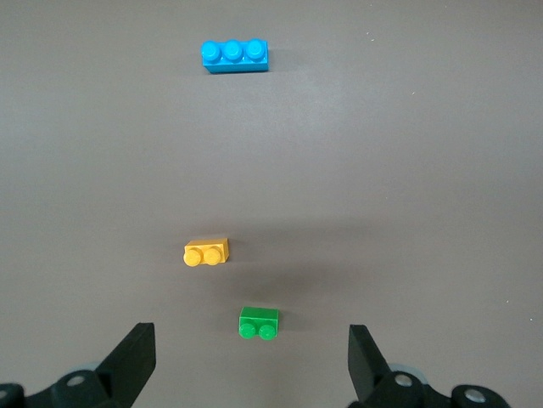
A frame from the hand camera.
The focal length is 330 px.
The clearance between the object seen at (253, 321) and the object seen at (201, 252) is 9.3 cm.
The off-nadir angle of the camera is 10 deg.
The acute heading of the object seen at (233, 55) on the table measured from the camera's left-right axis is 0 deg.
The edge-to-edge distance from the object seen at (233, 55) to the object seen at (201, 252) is 25.9 cm.
